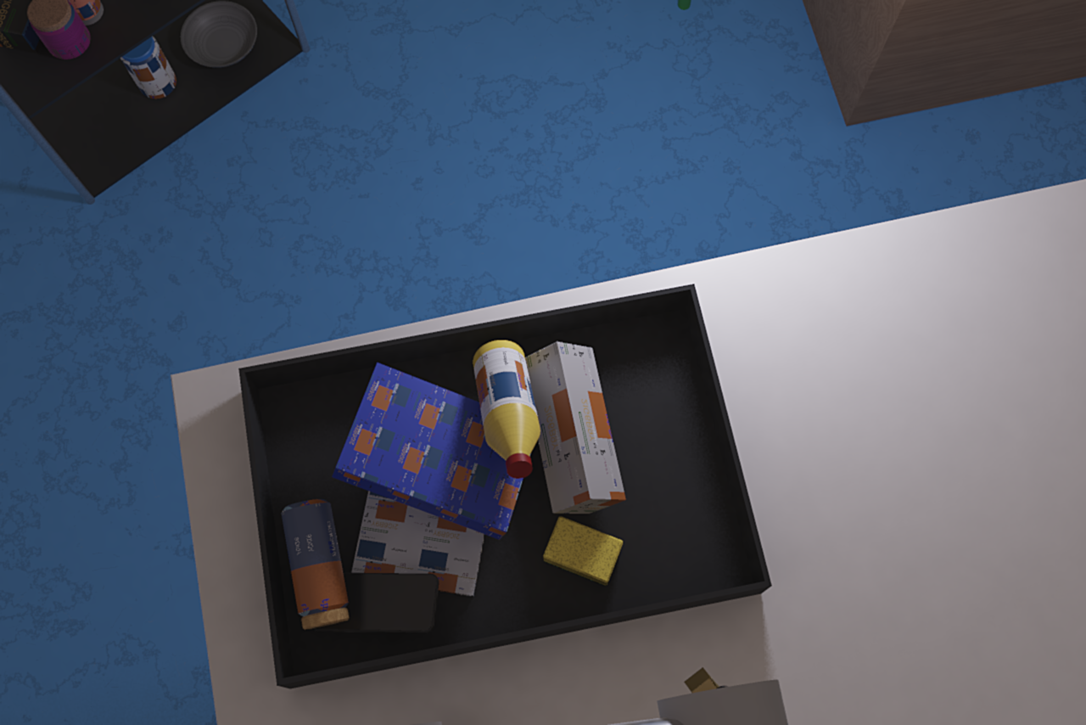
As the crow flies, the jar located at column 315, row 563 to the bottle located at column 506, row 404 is 0.30 metres.
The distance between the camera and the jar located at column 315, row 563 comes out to 1.40 metres.
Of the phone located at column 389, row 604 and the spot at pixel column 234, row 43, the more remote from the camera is the spot at pixel column 234, row 43.
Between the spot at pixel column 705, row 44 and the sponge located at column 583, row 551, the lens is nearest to the sponge located at column 583, row 551.
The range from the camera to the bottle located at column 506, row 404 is 1.41 metres.
